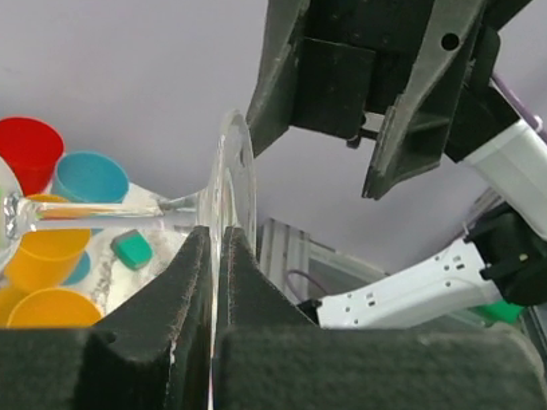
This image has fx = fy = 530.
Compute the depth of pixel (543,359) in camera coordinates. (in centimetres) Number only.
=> 236.3
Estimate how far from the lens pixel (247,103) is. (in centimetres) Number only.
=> 79.8
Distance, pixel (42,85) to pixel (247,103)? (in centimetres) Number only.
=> 32.7
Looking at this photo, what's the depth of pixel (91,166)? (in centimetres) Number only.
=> 62.5
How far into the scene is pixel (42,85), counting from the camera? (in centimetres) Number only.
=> 79.9
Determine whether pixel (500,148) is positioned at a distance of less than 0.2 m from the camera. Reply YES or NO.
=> NO
